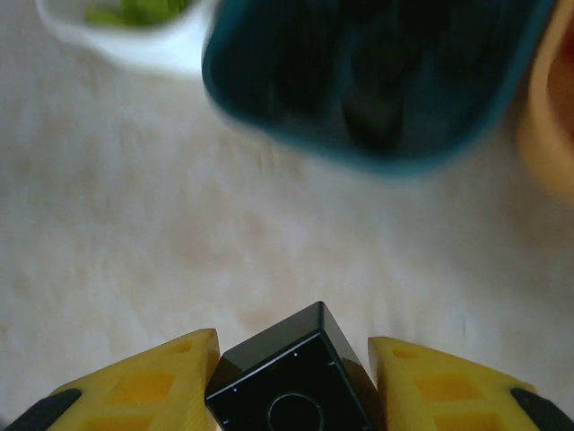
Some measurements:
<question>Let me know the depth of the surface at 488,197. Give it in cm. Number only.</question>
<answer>20.9</answer>
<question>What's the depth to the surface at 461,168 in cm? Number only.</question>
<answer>21.6</answer>
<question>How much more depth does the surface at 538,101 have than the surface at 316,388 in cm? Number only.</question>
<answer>7.6</answer>
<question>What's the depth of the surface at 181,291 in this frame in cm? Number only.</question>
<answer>25.8</answer>
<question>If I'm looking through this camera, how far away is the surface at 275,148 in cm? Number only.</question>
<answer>25.5</answer>
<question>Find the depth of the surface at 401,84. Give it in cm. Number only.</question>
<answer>22.9</answer>
